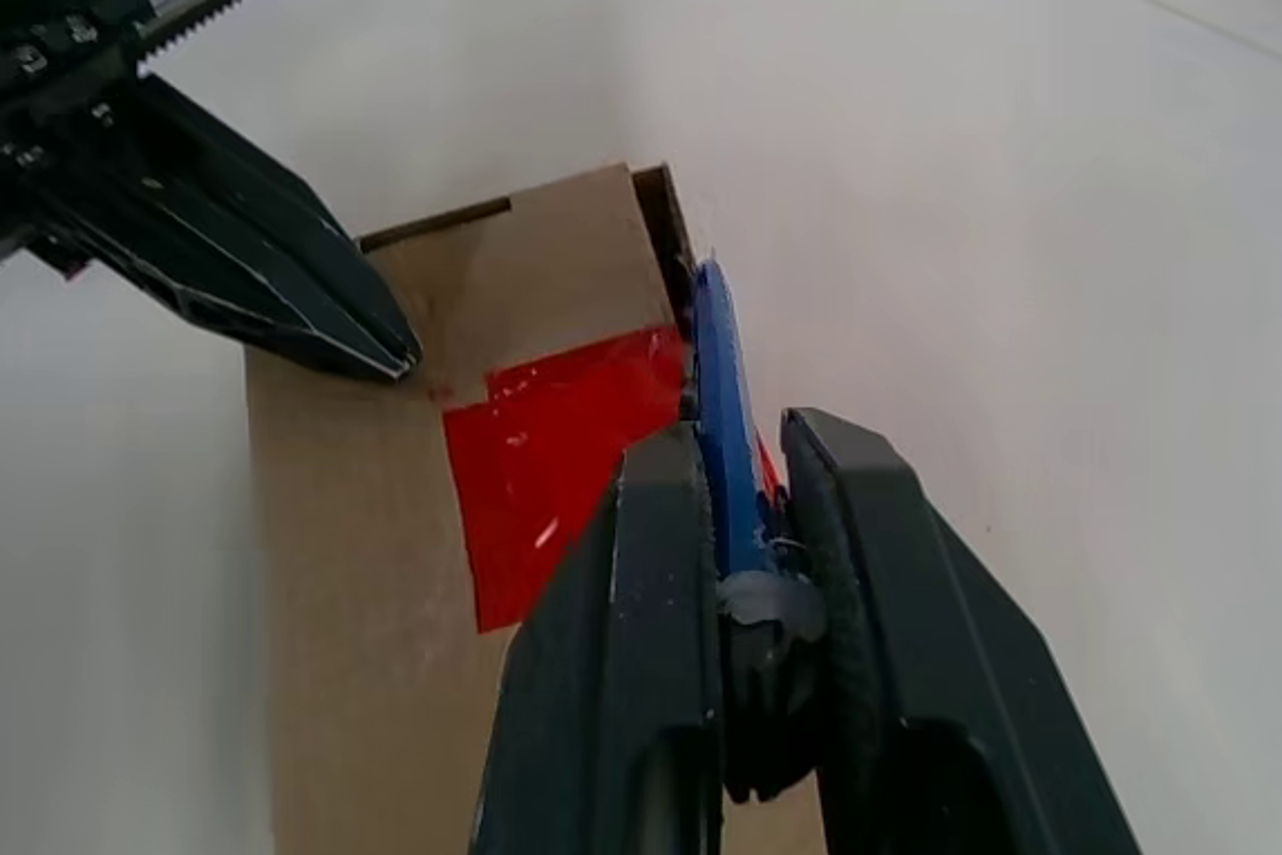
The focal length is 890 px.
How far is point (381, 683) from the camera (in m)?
0.149
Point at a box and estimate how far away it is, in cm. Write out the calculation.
Position in the image: (385, 672)
Endpoints: (273, 826), (527, 192)
Apparent size = √((527 − 273)² + (826 − 192)²) = 683 px
Real size ≈ 12.6 cm
Depth = focal length × real size ÷ apparent size = 890 × 12.6 ÷ 683 = 16.4 cm
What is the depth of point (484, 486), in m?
0.161
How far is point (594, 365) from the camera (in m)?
0.170
